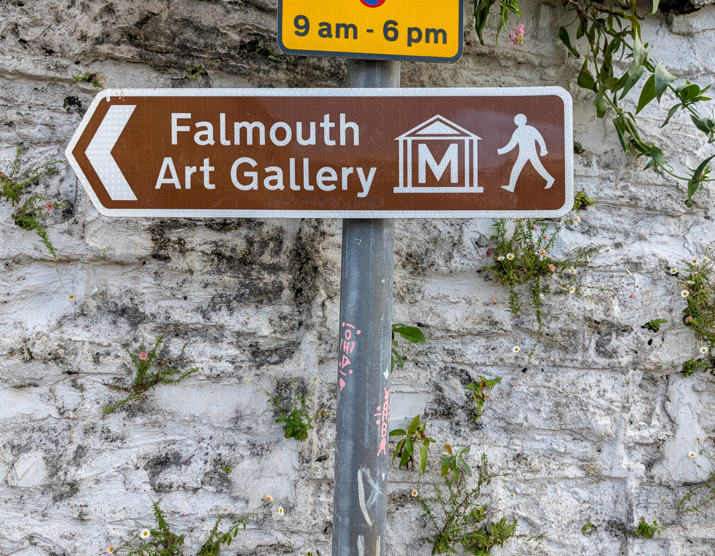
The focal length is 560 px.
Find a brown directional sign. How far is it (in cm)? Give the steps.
Position in the image: (327, 151)
Edge pixels: (66, 151), (571, 151)
Apparent span = 571 - 66 = 505 px
True span ~ 74.0 cm
Depth = focal length * true span / apparent span = 560 * 74.0 / 505 = 82.1 cm
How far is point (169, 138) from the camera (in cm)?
83.9
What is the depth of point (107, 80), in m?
1.189
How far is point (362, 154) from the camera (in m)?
0.827
